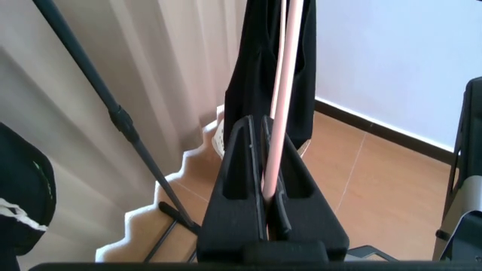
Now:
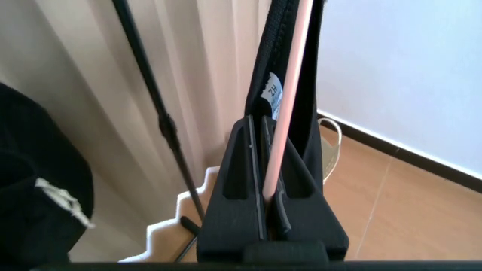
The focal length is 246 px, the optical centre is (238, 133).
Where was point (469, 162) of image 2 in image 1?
[436, 135]
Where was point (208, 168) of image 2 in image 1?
[185, 152]
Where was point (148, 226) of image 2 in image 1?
[126, 214]
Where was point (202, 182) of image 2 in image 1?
[180, 166]
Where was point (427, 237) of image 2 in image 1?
[395, 207]
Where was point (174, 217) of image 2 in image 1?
[152, 203]
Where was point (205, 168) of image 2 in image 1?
[181, 152]
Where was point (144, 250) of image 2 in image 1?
[123, 236]
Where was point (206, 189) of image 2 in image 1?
[185, 173]
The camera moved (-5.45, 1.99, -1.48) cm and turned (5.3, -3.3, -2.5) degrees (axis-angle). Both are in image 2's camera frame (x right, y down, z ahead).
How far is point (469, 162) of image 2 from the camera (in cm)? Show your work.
Match in image 1: (436, 135)
Lens distortion: small
Corrected for the turn = (436, 135) rotated by (-5.3, 3.3, 2.5) degrees = (461, 168)
Shift in x = 461 − 469 = -8 px, too small to triangulate
Depth ≈ 116.7 cm
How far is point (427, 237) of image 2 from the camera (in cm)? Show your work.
Match in image 1: (395, 207)
Lens distortion: small
Corrected for the turn = (395, 207) rotated by (-5.3, 3.3, 2.5) degrees = (418, 244)
Shift in x = 418 − 427 = -9 px, too small to triangulate
Depth ≈ 108.1 cm
